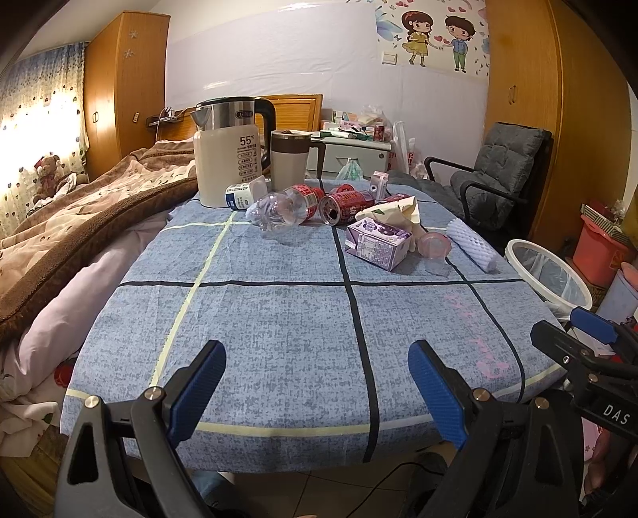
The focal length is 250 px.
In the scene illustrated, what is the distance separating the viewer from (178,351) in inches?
6.96

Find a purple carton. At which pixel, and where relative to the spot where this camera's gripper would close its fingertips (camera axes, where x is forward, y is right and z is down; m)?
[377, 245], offset (0.149, 0.073, -0.068)

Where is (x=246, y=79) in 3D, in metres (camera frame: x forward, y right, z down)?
(1.294, -0.494, -1.393)

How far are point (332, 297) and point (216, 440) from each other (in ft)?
0.551

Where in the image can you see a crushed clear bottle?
(285, 209)

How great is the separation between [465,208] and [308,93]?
4.164ft

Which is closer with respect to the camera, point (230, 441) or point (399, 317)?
point (230, 441)

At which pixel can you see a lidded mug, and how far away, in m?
[289,159], 0.467 m

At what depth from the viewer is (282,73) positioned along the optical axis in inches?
48.40

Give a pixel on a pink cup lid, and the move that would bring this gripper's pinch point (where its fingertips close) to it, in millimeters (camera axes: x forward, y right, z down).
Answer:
(435, 243), offset (165, 159, -75)

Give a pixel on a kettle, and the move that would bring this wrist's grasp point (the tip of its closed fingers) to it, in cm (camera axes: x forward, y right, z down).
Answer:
(229, 159), offset (27.0, -15.8, -24.6)

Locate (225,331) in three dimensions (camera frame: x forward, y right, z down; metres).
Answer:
(0.200, -0.078, 0.050)

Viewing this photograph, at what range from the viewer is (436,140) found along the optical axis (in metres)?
1.229

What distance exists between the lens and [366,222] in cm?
31.8

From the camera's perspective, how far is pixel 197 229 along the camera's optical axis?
0.354m

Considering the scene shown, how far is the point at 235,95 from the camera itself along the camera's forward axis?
1.375 meters

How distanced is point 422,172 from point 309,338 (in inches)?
53.93

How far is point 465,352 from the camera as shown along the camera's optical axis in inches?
7.32

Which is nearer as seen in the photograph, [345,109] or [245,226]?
[245,226]

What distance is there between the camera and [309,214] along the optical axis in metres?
0.371

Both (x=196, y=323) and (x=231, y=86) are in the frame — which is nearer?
(x=196, y=323)

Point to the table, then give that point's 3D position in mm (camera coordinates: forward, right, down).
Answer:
(279, 319), at (216, -32, 41)

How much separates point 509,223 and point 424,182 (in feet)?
1.342
